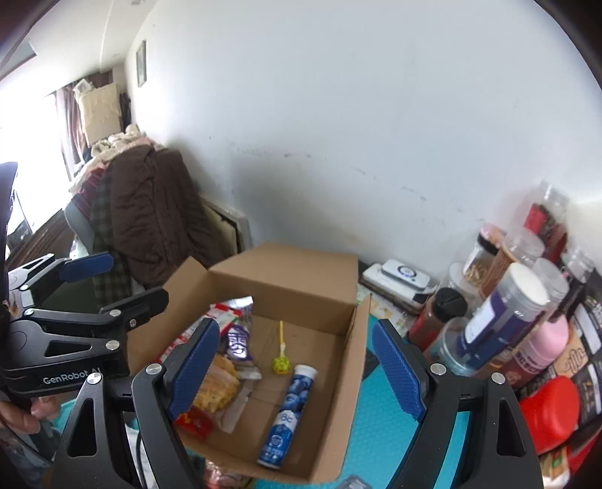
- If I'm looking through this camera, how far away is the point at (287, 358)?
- 30.0 centimeters
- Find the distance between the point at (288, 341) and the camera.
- 34.4 centimeters
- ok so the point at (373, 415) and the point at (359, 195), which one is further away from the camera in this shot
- The point at (359, 195)
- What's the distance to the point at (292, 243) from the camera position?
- 69.9 centimeters
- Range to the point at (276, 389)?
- 28.1 centimeters
